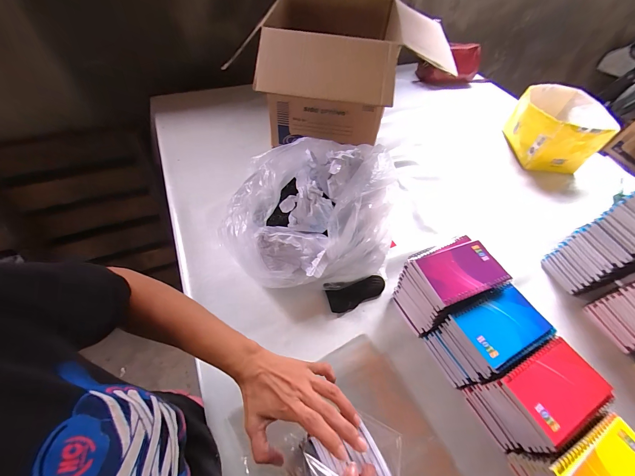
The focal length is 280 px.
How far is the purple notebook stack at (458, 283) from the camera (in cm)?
49.6
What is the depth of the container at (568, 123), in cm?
84.1
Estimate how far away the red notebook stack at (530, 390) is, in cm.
42.0
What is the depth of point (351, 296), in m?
0.534
